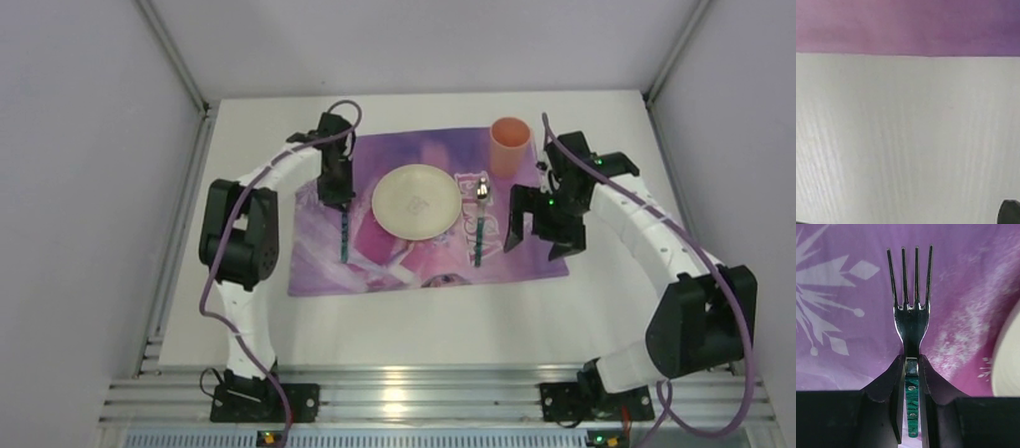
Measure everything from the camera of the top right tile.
nearer the camera? the spot at pixel 898,139 or the spot at pixel 875,216 spot at pixel 898,139
nearer the camera? the spot at pixel 824,44 or the spot at pixel 849,164 spot at pixel 824,44
how far is the spot at pixel 824,44 from the spot at pixel 868,135 in real life
I need it in inches. Number only. 2.6
